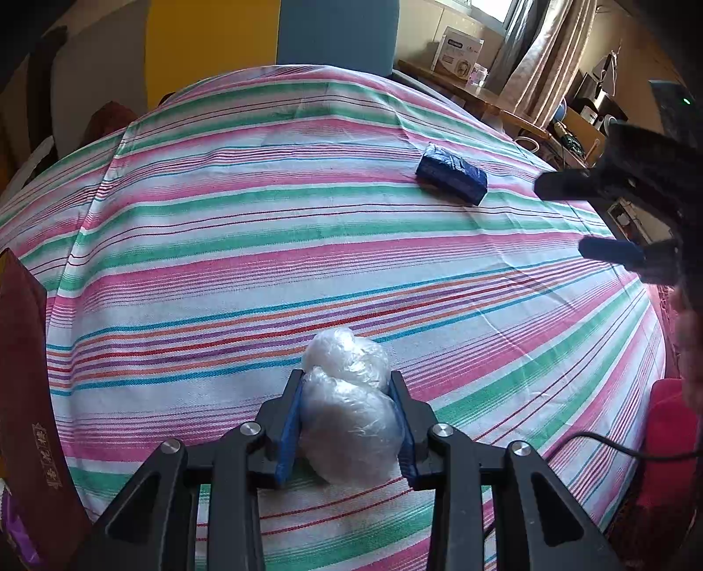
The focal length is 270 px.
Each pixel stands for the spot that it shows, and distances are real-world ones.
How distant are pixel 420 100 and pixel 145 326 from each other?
0.44m

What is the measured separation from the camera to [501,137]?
40.6 cm

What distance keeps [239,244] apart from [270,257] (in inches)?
0.92

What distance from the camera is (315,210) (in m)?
0.19

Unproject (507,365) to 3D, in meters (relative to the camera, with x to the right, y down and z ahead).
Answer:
(0.108, 0.039, 0.153)

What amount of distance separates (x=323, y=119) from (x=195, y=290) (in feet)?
0.77

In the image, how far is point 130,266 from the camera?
0.13 meters

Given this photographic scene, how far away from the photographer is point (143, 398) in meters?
0.10

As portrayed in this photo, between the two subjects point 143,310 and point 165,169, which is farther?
point 165,169

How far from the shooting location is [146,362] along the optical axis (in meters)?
0.11

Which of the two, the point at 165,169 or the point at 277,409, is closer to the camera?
the point at 277,409

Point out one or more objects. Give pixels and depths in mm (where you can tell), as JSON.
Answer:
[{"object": "black cable", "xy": [614, 444]}, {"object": "striped tablecloth", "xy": [263, 246], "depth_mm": 162}, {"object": "dark red box", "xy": [30, 396]}, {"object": "blue tissue pack", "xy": [451, 178], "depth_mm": 227}]

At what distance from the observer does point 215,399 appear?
110mm

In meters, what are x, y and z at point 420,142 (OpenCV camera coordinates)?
(0.096, -0.210, 0.290)

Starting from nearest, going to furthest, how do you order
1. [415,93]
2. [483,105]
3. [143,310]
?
[143,310] < [415,93] < [483,105]

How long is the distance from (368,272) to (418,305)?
0.123ft

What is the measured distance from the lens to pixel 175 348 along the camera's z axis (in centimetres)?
11.7

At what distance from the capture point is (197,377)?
11.3 cm
